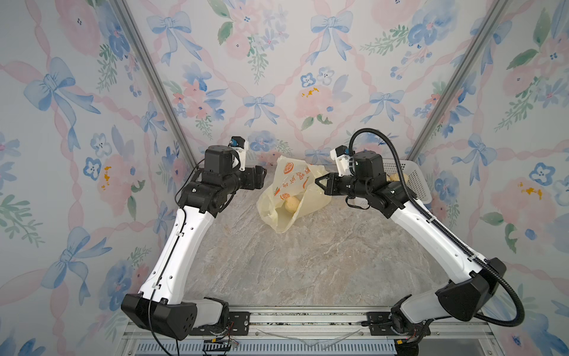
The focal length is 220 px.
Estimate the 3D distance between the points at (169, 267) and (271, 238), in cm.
58.4
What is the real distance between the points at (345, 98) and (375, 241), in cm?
63.9
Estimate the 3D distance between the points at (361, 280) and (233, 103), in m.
0.914
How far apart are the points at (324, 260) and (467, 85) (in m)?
0.883
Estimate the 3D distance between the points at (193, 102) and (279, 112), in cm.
38.1
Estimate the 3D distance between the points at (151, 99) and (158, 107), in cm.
5.4
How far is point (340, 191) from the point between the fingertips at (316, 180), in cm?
11.2
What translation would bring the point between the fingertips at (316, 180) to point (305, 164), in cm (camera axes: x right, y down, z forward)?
-2.8, -6.4, 8.7
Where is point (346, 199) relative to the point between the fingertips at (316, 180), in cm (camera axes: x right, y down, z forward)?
8.0, 5.9, -8.3
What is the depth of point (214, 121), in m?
1.054
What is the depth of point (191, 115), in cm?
103.3
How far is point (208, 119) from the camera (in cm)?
105.2
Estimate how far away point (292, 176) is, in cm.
93.2
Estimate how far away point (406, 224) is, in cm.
49.8
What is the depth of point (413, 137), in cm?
112.5
